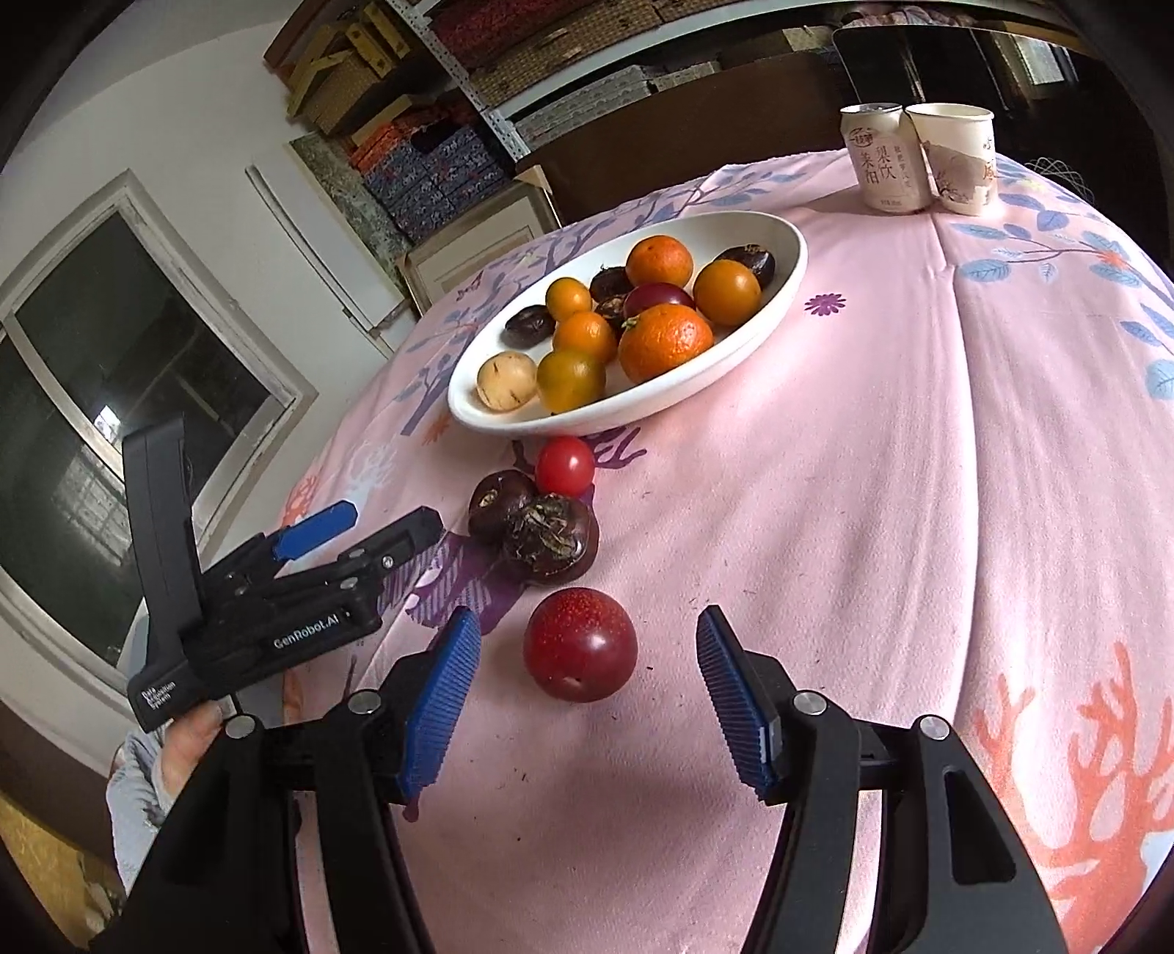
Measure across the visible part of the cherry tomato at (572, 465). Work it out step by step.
Actual span ≈ 2.7 cm
Endpoints: (537, 461), (595, 469)
Span in the image = √((595 - 537)² + (469 - 461)²) = 59 px
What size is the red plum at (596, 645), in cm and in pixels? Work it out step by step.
Actual span ≈ 3.7 cm
Endpoints: (523, 645), (637, 645)
Span in the image = 637 - 523 = 114 px
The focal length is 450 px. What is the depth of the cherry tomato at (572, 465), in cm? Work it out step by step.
Distance from the camera = focal length × actual span / span in the image = 450 × 2.7 / 59 = 20.6 cm
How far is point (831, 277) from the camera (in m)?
0.23
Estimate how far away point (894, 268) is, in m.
0.20
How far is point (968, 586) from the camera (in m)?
0.10
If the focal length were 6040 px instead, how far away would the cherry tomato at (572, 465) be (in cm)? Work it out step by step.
Distance from the camera = focal length × actual span / span in the image = 6040 × 2.7 / 59 = 276.4 cm
